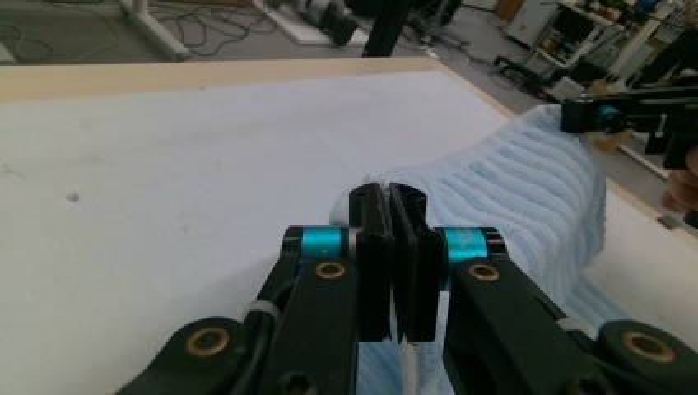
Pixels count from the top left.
Quick one: depth of the spot at pixel (333, 71)? [cm] Leave out the unit.
45
How far off is the spot at pixel (484, 84) from whoever took this picture? [cm] Leave out the unit.
291
For the spot at pixel (101, 102) and the spot at pixel (629, 22), which is farther from the camera?
spot at pixel (629, 22)
